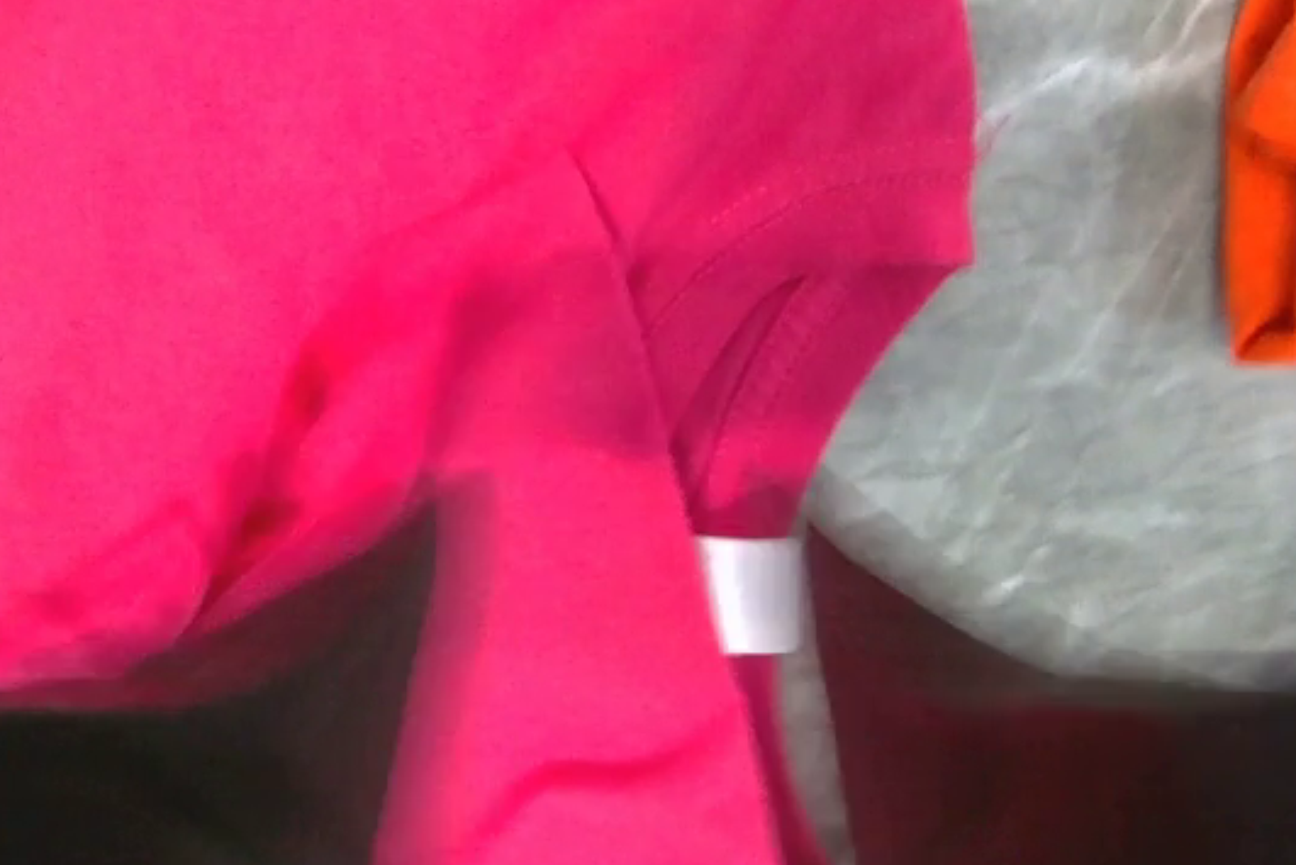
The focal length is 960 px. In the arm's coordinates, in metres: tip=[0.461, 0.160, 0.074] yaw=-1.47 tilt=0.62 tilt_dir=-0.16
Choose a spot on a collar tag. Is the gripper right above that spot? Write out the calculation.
Collar tag: pixel (746, 593)
Where the gripper would land: (586, 404)
Offset right in the picture: about 0.032 m
Offset up in the picture: about -0.042 m
Picture right, in the arm's axes = (cos(yaw), sin(yaw)) = (cos(-1.47), sin(-1.47)) = (0.101, -0.995)
Picture up, in the arm's axes = (-sin(yaw), cos(yaw)) = (0.995, 0.101)
Move = offset right * picture right + offset up * picture up = 0.032 * (0.101, -0.995) + (-0.042) * (0.995, 0.101) = (-0.039, -0.036) m
Goal = tip + move = (0.461, 0.160) + (-0.039, -0.036) = (0.422, 0.124) m
Distance to move = sqrt((-0.039)^2 + (-0.036)^2) = 0.053 m
Lined up (within 0.02 m)? 0.053 >= 0.02, so no
